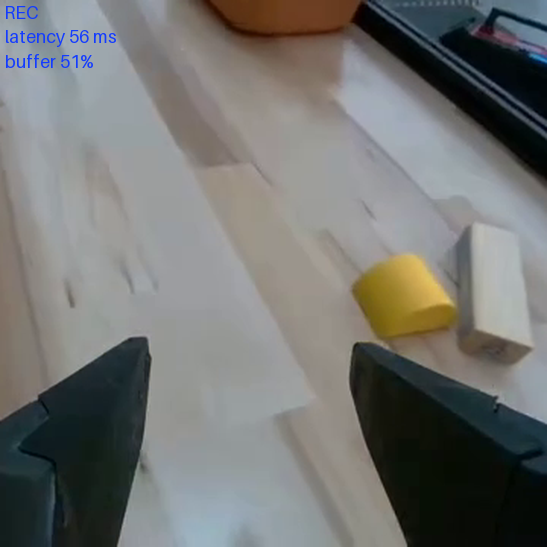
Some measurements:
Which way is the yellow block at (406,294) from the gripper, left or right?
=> right
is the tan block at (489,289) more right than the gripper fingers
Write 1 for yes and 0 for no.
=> 1
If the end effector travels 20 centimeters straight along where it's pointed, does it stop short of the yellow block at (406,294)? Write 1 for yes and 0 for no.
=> 0
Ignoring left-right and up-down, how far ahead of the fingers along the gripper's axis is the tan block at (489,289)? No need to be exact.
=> 11 centimeters
